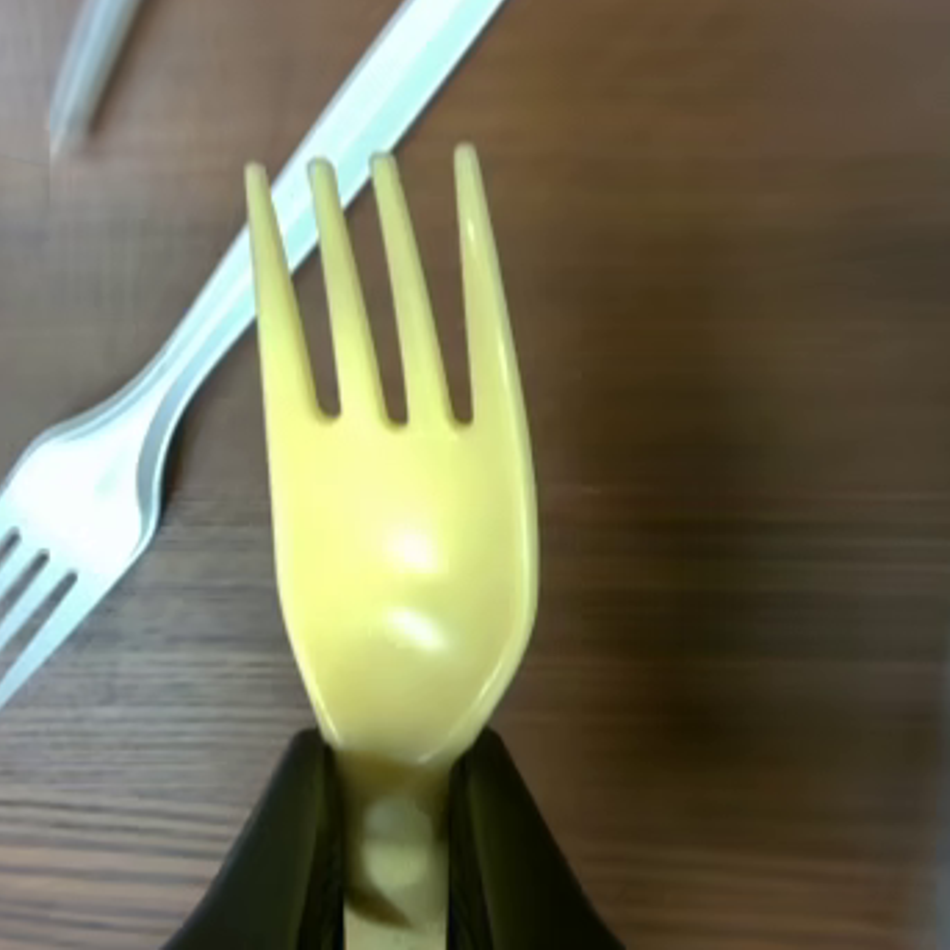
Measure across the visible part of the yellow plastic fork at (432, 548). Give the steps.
Real size ≈ 2.7 cm
Opposite edges: (279, 560), (536, 540)
Size in the image = √((536 − 279)² + (560 − 540)²) = 258 px
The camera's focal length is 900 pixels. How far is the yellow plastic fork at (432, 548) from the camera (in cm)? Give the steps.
Depth = focal length × real size ÷ size in the image = 900 × 2.7 ÷ 258 = 9.4 cm
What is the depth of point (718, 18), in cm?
13.4
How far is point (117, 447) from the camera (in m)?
0.156
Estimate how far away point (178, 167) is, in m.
0.146
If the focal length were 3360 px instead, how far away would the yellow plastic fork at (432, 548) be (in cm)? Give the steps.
Depth = focal length × real size ÷ size in the image = 3360 × 2.7 ÷ 258 = 35.2 cm
